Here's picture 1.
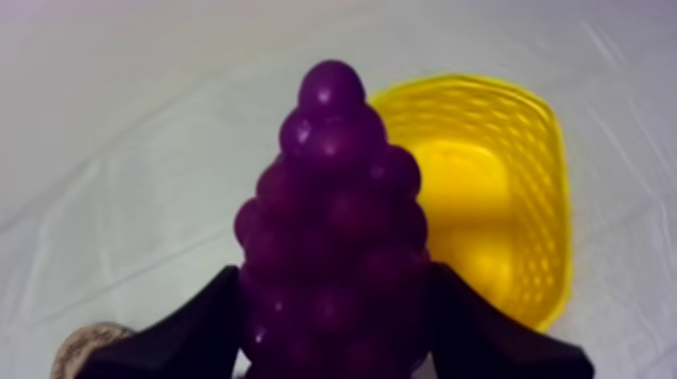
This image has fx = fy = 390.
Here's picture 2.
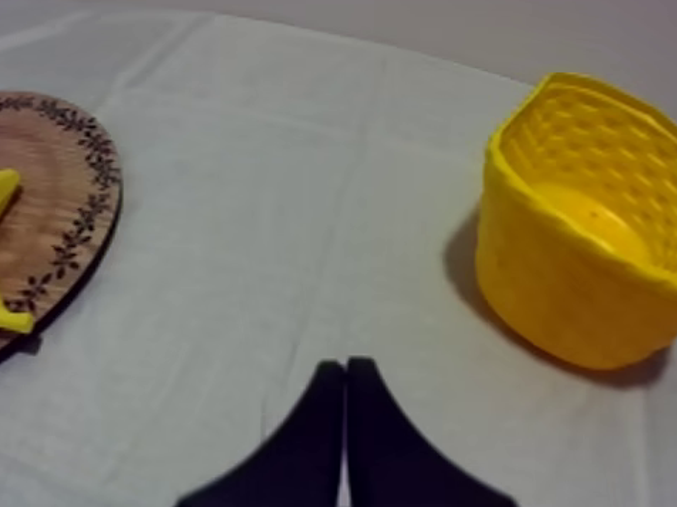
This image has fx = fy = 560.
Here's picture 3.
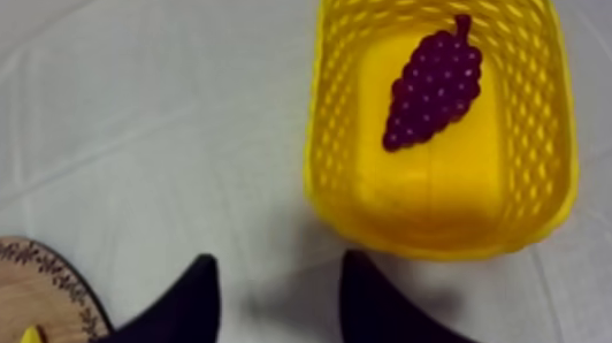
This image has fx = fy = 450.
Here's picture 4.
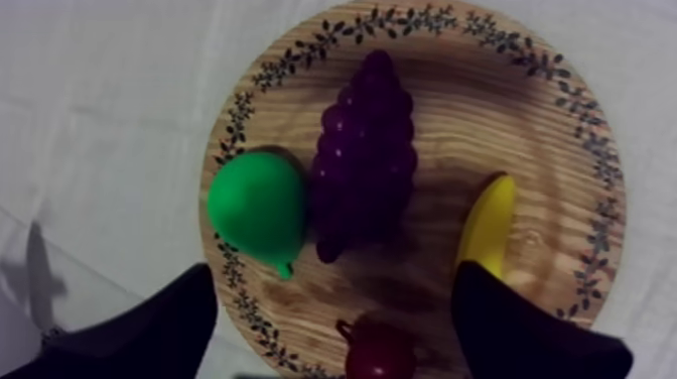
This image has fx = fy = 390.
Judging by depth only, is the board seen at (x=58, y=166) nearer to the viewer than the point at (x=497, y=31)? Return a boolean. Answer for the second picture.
True
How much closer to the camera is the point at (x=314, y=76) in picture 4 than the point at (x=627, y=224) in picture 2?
17.7 centimeters
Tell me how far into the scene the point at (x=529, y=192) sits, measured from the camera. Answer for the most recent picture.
Roughly 23.6 centimeters
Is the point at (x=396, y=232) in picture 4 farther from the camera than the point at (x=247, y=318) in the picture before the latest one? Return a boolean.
False
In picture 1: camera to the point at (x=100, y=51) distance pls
Roughly 38.7 centimeters
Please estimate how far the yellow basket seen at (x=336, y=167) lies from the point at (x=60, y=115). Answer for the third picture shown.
Roughly 31.5 centimeters
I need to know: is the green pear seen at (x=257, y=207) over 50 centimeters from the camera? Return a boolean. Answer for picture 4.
False
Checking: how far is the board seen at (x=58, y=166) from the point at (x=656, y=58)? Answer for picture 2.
Roughly 65.2 centimeters
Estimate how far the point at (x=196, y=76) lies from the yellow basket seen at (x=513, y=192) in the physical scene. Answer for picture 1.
Roughly 40.9 centimeters
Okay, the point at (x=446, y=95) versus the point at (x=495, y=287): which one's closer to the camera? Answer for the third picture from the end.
The point at (x=495, y=287)
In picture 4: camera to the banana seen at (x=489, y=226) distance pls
Roughly 21.9 centimeters
